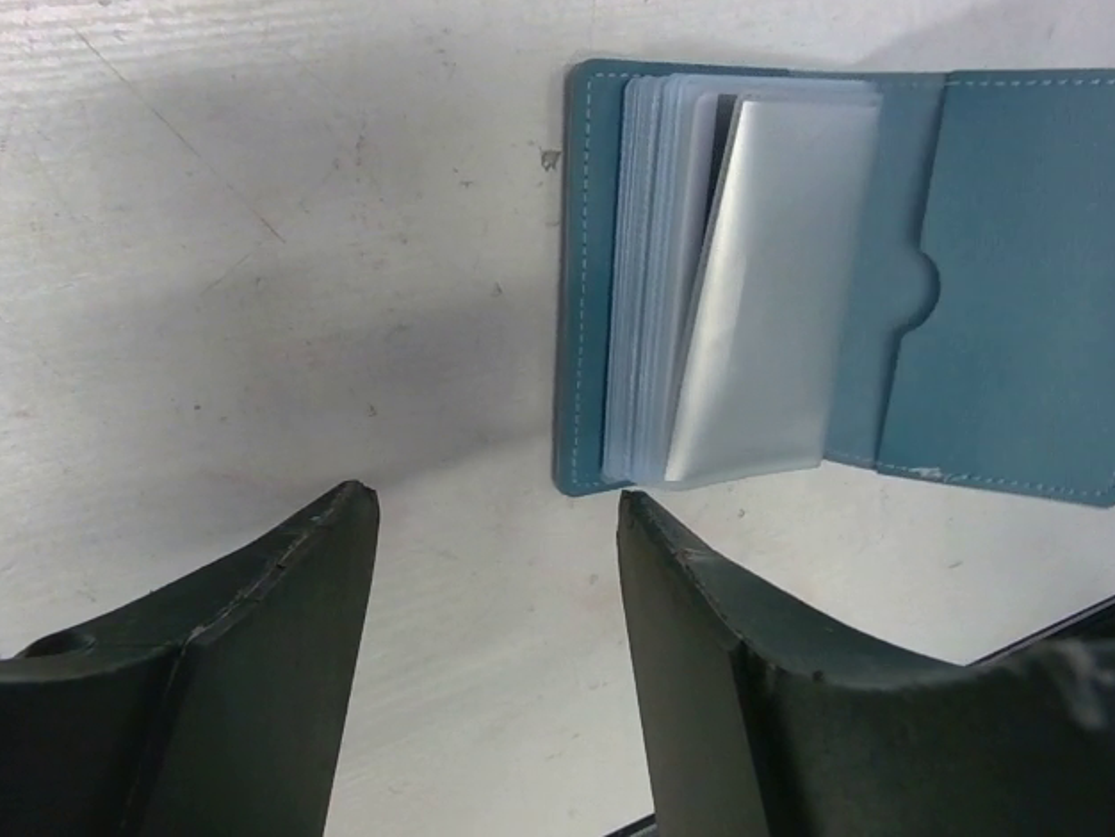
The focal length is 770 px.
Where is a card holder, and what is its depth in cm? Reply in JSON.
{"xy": [1049, 173], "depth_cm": 17.6}
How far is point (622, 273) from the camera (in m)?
0.181
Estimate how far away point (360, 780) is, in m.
0.213
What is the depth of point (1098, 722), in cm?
3.1
